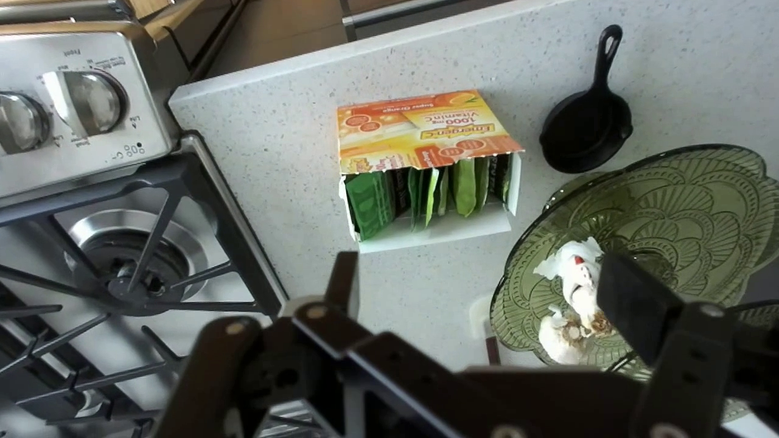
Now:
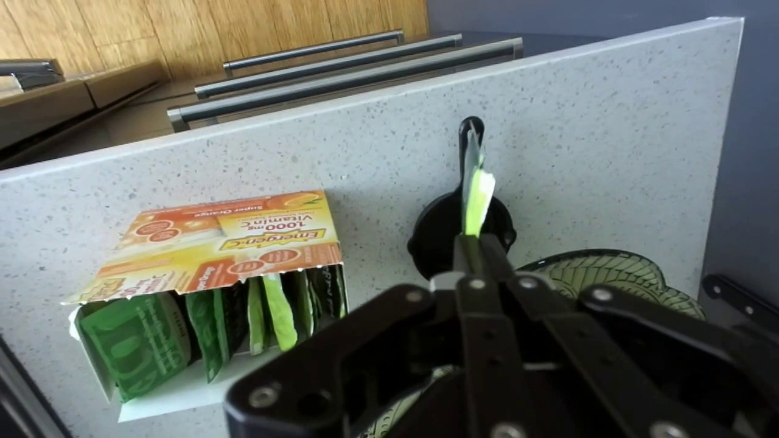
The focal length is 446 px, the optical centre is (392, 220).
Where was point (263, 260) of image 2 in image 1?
[461, 147]
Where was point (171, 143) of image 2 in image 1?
[364, 51]
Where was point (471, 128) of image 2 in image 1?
[611, 35]
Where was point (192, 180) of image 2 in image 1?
[376, 82]
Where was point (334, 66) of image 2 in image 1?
out of view
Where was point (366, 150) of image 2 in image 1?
[515, 55]
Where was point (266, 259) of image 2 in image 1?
[462, 146]
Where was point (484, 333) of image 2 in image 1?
on the gripper
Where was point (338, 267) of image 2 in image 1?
[510, 154]
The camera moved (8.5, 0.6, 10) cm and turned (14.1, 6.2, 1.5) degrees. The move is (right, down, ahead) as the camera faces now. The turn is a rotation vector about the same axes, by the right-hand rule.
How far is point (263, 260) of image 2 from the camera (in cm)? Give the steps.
In image 1: (461, 147)
Lens distortion: small
With the camera's turn undone = (461, 147) rotated by (-14.1, -6.2, -1.5) degrees = (411, 257)
Disparity in x = 411 - 263 = 148 px
Pixels from centre = 411 - 392 = 19 px
Depth = (focal length * move right - pixels from centre * move ahead) / disparity = (446 * 8.5 - 19 * 10) / 148 = (3791 - 190) / 148 = 3601 / 148 = 24.3 cm
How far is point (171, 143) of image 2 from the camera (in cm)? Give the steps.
In image 1: (364, 51)
Lens distortion: small
With the camera's turn undone = (364, 51) rotated by (-14.1, -6.2, -1.5) degrees = (315, 168)
Disparity in x = 315 - 171 = 144 px
Pixels from centre = 315 - 392 = -77 px
Depth = (focal length * move right - pixels from centre * move ahead) / disparity = (446 * 8.5 - (-77) * 10) / 144 = (3791 - (-770)) / 144 = 4561 / 144 = 31.7 cm
